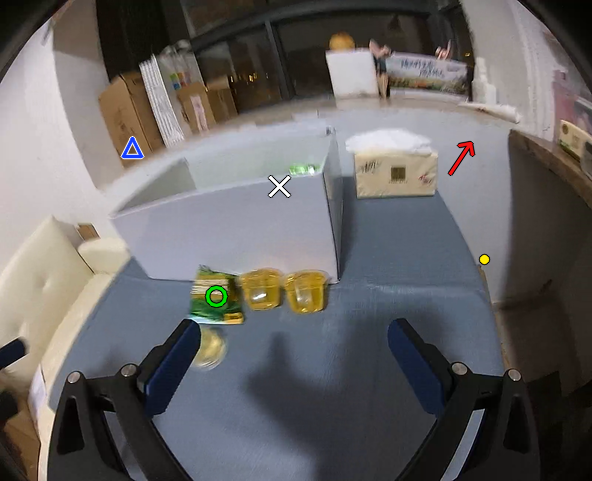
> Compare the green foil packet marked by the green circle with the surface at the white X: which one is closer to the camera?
the surface at the white X
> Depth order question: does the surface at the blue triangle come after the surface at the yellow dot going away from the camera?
yes
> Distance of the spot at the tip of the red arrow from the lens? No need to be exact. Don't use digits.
thirty-four centimetres
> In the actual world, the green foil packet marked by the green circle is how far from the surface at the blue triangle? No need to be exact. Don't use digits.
ninety-two centimetres
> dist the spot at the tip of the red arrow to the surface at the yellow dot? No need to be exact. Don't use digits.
thirty-eight centimetres
